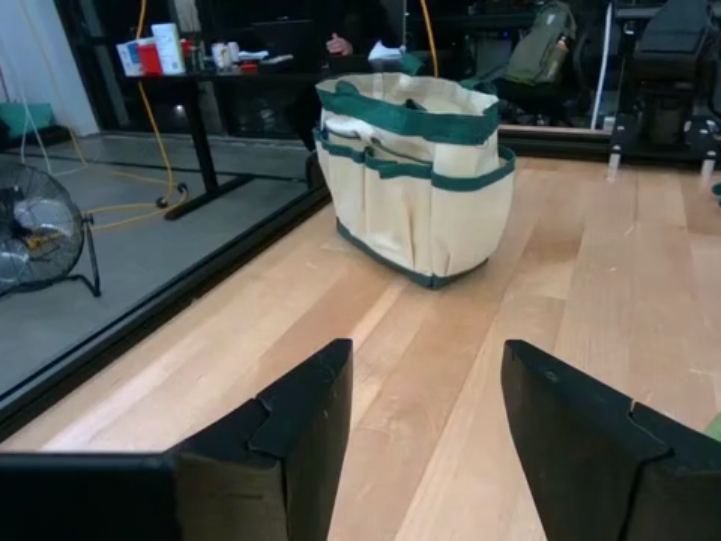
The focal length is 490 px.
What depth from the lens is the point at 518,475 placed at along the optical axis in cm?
23.5

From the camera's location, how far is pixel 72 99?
150.37 inches

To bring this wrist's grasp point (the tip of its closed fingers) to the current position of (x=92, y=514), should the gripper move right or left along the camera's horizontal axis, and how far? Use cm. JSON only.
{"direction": "left", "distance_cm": 3.5}

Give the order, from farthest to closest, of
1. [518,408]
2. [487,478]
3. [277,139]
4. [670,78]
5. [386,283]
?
[277,139] > [670,78] > [386,283] > [487,478] > [518,408]

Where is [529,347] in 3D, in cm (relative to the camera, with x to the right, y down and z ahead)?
(3.5, 1.6, 9.8)

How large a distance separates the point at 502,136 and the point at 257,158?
298.5cm

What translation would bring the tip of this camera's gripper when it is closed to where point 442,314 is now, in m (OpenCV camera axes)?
(0.046, 0.013, 0.250)

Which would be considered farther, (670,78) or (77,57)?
(77,57)

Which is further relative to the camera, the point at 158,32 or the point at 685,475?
the point at 158,32

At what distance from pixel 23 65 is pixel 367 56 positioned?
2.843 meters

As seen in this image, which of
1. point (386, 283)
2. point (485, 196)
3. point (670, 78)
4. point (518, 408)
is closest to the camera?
point (518, 408)

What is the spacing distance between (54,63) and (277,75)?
2642 mm

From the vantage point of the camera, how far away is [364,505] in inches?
9.01

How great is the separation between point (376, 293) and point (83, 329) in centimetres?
177.5

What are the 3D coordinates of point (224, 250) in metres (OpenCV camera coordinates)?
(-0.122, -0.018, 0.443)

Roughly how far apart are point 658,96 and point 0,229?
2.197 m

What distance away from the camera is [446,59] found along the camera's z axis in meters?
2.870

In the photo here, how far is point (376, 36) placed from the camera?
2.430 meters

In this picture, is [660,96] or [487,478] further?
[660,96]

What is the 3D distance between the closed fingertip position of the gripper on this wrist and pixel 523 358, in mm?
24

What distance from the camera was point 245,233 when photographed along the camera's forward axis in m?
0.470

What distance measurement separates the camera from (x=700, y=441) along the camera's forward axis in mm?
60

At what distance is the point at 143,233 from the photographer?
2.529 meters

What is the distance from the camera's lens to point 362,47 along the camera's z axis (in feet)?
7.764

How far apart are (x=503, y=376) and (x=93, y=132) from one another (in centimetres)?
460.8

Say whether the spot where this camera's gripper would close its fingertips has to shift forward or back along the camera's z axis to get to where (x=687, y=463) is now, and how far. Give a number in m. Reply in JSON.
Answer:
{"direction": "back", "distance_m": 0.054}

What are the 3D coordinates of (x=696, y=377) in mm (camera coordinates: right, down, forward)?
(201, 64, 280)
